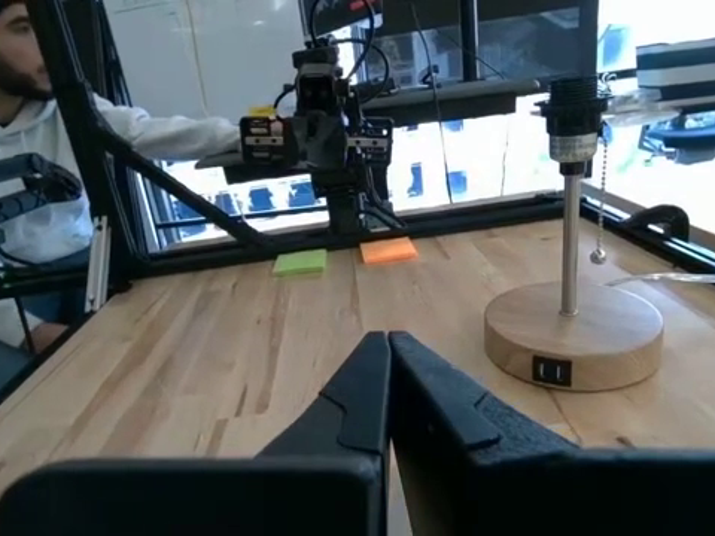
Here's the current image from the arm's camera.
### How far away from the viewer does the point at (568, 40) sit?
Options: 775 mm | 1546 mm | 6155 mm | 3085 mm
3085 mm

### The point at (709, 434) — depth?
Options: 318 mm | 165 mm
318 mm

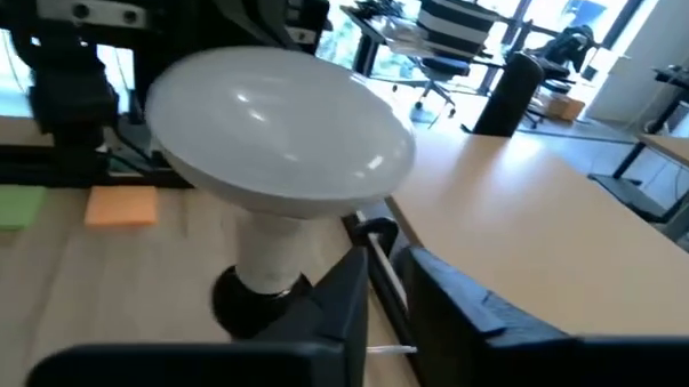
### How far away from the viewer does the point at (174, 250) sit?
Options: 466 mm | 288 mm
466 mm

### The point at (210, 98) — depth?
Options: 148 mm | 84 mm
148 mm

